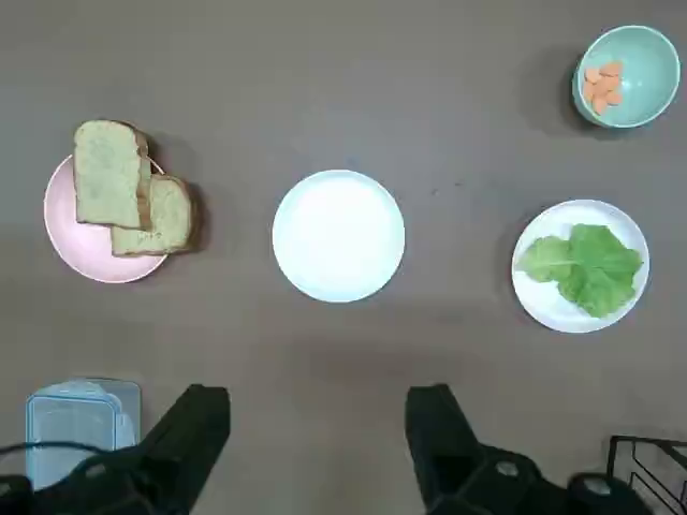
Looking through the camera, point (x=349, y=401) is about 62.3 cm away.
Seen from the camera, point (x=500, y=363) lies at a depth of 60.5 cm.
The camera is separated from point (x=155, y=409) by 64.2 cm.
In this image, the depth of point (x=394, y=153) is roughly 58.4 cm.
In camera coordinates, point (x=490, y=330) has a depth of 60.1 cm.
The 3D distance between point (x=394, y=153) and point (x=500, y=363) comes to 34.0 cm.
